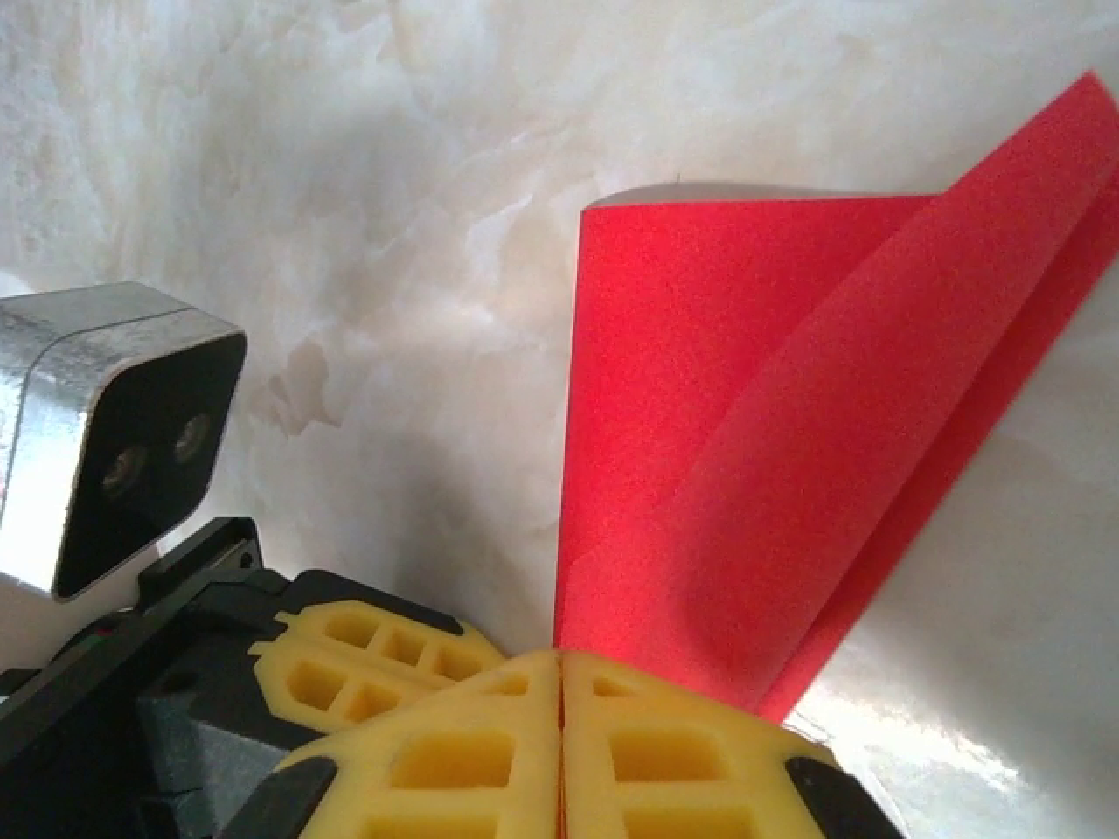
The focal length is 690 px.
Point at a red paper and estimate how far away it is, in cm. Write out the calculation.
Location: (794, 367)
Edge pixels: (608, 207), (966, 461)
Size in the image = √((966 - 608)² + (461 - 207)²) = 439 px
True size ≈ 6.9 cm
Distance from the camera = focal length · true size / size in the image = 690 · 6.9 / 439 = 10.8 cm
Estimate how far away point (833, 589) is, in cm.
10.1
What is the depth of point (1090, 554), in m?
0.080
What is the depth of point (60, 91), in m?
0.366
